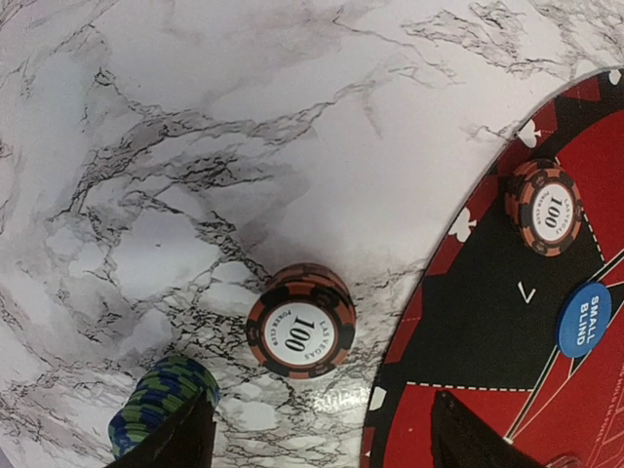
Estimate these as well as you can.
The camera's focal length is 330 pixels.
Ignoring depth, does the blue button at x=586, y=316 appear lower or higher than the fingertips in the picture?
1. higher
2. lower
1. higher
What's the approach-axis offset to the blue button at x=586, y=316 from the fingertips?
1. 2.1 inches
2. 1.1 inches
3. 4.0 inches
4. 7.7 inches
1. 2.1 inches
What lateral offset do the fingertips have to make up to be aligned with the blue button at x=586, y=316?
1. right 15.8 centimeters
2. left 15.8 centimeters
1. right 15.8 centimeters
